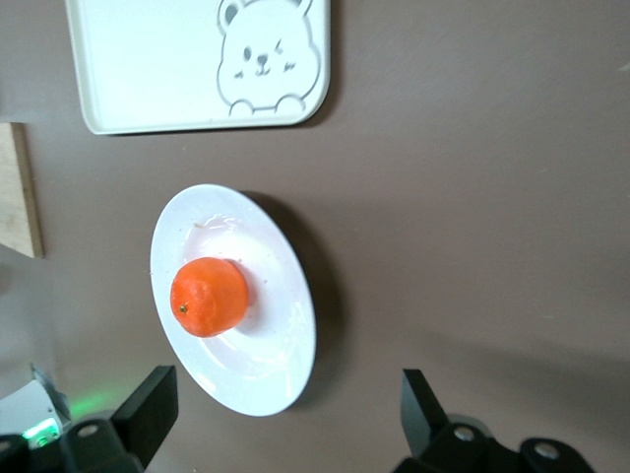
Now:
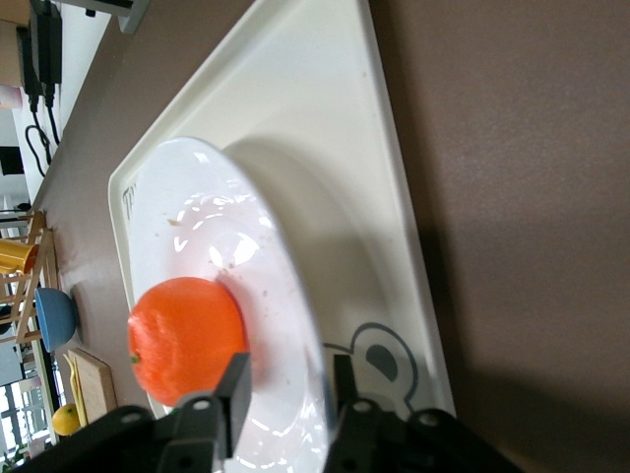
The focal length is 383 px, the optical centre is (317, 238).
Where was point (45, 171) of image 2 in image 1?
out of view
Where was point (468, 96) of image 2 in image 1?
out of view
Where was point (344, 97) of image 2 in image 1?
out of view
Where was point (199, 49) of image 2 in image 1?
out of view
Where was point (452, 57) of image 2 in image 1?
out of view
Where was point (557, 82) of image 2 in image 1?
out of view
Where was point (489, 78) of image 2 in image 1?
out of view
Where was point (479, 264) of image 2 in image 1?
out of view
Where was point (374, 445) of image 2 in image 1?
on the gripper
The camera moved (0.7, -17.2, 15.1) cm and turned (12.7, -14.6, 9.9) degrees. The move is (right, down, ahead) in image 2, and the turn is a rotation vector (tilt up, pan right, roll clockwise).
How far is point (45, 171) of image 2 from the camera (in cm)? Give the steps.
In image 1: out of view, so can't triangulate
Depth ≈ 84.4 cm
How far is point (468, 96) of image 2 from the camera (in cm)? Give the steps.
In image 1: out of view, so can't triangulate
Depth ≈ 12.4 cm
